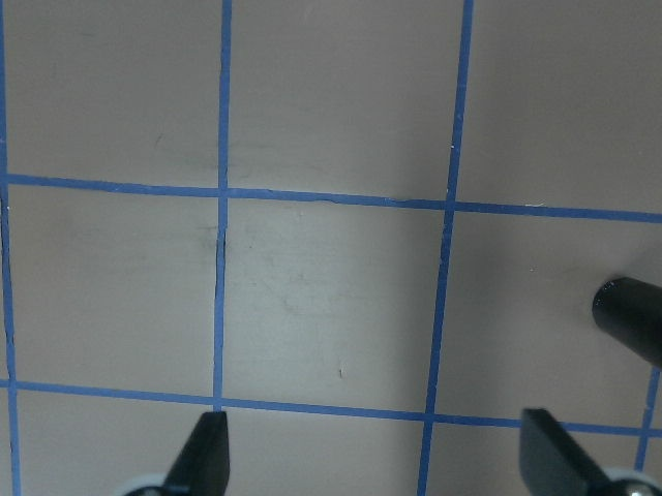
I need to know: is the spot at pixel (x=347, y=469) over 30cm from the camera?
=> yep
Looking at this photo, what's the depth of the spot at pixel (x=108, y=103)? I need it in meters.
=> 0.501m
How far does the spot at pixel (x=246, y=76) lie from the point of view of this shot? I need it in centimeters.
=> 49.1cm
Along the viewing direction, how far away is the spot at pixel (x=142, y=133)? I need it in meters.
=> 0.504m
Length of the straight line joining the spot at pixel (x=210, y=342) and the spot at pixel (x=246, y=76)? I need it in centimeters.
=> 29.0cm
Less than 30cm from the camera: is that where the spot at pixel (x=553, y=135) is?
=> nope
